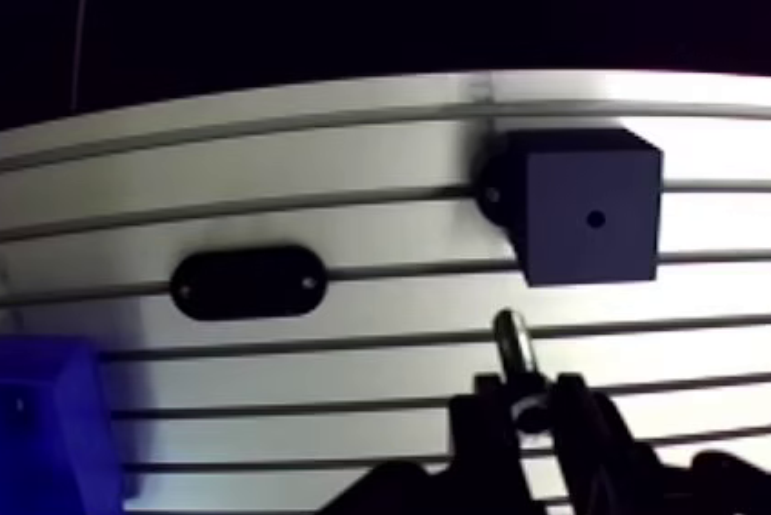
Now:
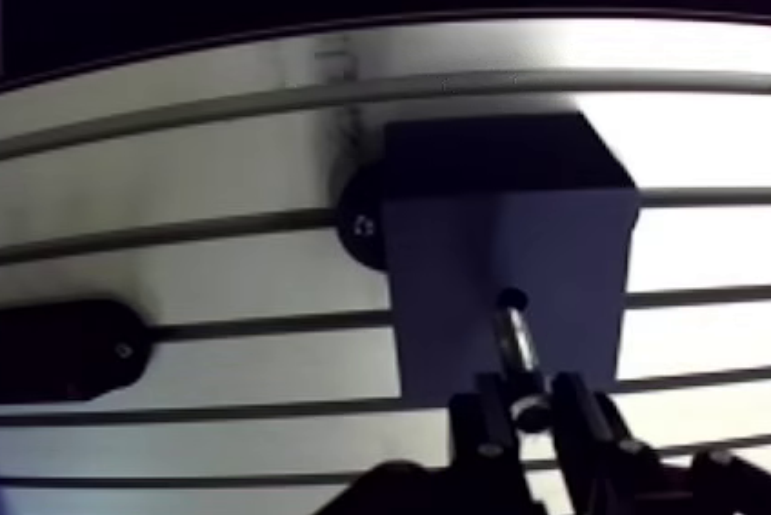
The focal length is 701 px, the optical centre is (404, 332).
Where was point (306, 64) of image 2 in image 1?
[463, 90]
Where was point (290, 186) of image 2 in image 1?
[443, 168]
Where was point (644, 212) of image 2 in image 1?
[666, 195]
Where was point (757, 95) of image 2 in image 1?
[734, 118]
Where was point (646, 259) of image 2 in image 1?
[670, 226]
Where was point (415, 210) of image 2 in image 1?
[545, 160]
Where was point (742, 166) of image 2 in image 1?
[727, 165]
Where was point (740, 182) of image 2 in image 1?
[727, 176]
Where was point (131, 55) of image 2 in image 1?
[345, 74]
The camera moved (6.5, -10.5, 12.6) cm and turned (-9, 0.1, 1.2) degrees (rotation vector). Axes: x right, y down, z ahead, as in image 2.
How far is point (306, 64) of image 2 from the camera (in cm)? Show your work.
In image 1: (463, 90)
Lens distortion: too large to triangulate
Estimated depth ≈ 23.7 cm
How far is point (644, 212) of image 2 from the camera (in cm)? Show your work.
In image 1: (666, 195)
Lens distortion: too large to triangulate
Estimated depth ≈ 27.3 cm
